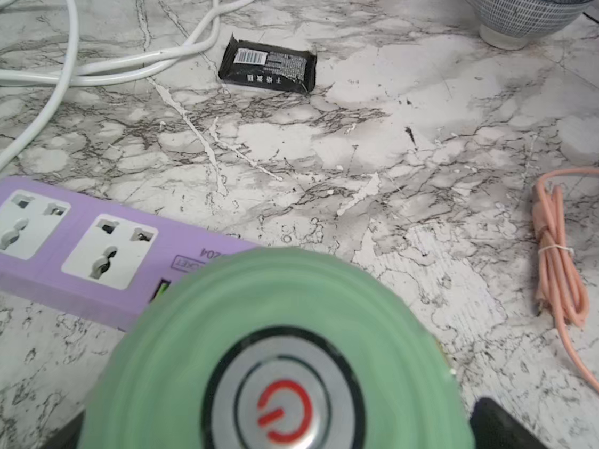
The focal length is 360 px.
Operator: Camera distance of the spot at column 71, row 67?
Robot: 25.0 cm.
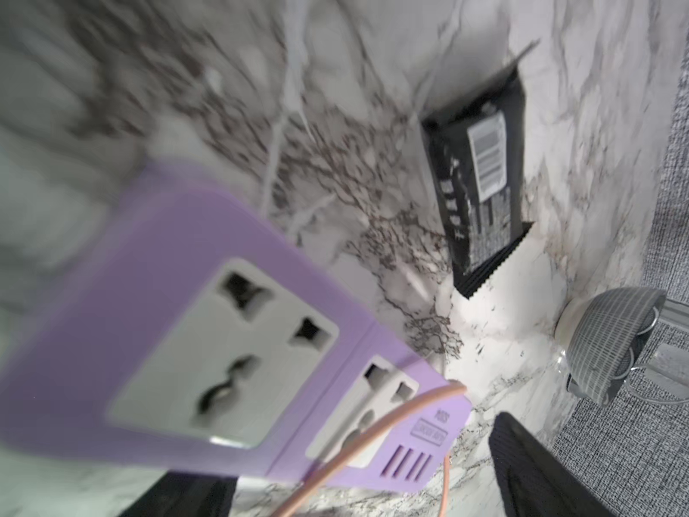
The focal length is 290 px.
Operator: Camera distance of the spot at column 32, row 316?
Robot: 6.3 cm.
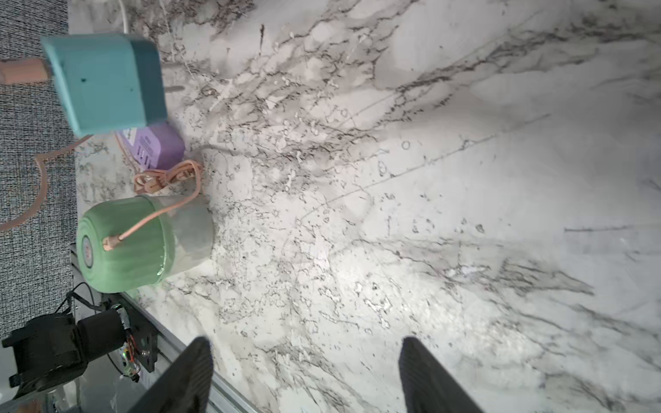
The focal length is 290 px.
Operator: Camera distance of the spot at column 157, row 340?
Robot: 44.2 cm.
